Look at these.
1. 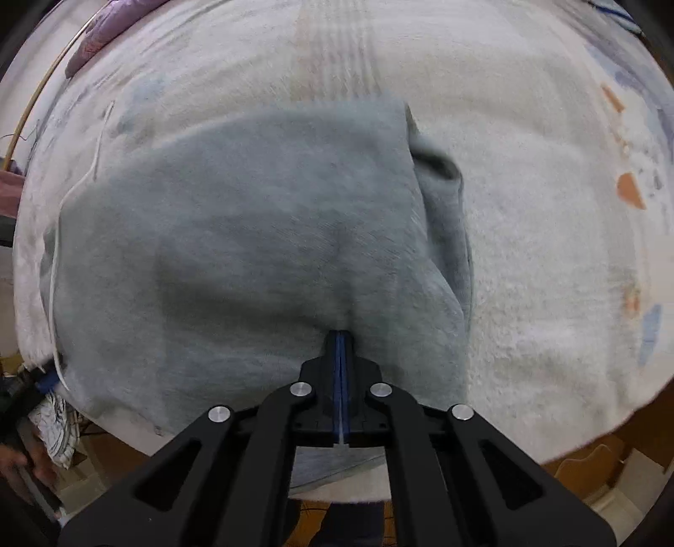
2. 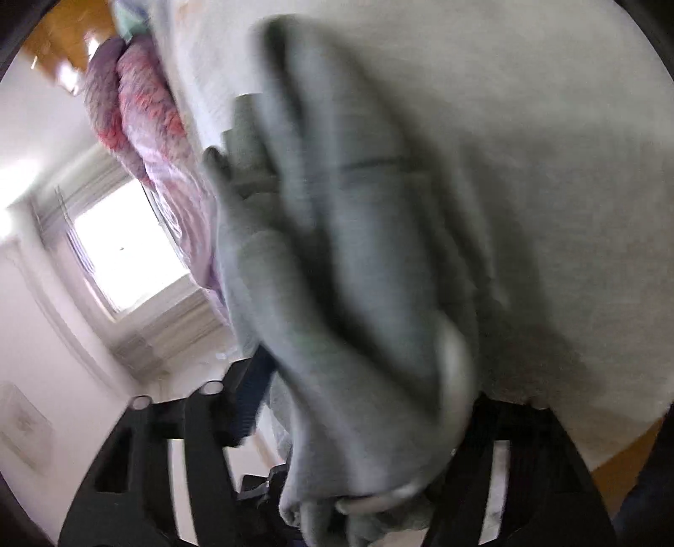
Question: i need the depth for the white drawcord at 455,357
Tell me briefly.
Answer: Roughly 66 millimeters.

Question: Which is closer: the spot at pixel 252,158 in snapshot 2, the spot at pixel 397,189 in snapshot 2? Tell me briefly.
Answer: Looks like the spot at pixel 397,189 in snapshot 2.

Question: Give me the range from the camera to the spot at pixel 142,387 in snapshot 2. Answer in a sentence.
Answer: The spot at pixel 142,387 in snapshot 2 sits about 2676 millimeters away.

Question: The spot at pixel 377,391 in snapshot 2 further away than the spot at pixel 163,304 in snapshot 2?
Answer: no

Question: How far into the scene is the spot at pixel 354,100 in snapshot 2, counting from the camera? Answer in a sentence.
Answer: It's 62 millimeters away.

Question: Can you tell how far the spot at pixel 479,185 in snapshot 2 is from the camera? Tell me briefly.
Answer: 55 millimeters or so.

